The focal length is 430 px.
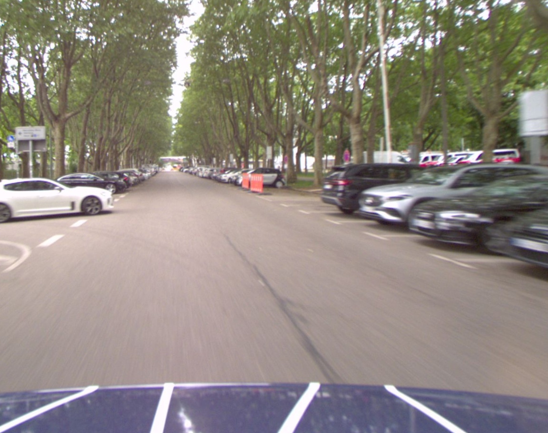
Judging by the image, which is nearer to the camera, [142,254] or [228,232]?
[142,254]

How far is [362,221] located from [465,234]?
5.32 m

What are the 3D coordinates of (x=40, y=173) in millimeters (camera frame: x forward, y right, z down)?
(46763, -28169, -4932)

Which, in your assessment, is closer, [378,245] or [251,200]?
[378,245]

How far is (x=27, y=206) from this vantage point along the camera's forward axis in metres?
12.5

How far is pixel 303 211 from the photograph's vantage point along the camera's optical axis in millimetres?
15932

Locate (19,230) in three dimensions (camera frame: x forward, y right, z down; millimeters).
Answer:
(11203, -7333, 491)

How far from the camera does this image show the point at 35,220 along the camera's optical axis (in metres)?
13.5

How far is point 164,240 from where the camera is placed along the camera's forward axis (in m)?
9.55

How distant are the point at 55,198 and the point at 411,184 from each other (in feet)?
34.5

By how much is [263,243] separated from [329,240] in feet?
5.12

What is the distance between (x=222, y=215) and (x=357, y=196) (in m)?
4.13

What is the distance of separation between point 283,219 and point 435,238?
548cm

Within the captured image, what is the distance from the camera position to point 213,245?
8.93 m

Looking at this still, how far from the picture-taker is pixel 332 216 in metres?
14.8

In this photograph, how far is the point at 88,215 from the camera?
526 inches

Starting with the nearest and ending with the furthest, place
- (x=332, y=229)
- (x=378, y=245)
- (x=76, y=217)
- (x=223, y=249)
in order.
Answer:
(x=223, y=249), (x=378, y=245), (x=332, y=229), (x=76, y=217)

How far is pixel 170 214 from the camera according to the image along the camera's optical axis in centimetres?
1445

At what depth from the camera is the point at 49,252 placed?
26.6 ft

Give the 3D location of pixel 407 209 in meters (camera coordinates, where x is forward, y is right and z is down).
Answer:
(10.71, 2.78, -0.21)

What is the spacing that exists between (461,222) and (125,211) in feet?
36.4

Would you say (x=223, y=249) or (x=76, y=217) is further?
(x=76, y=217)

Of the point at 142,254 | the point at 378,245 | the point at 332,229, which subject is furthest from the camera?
the point at 332,229
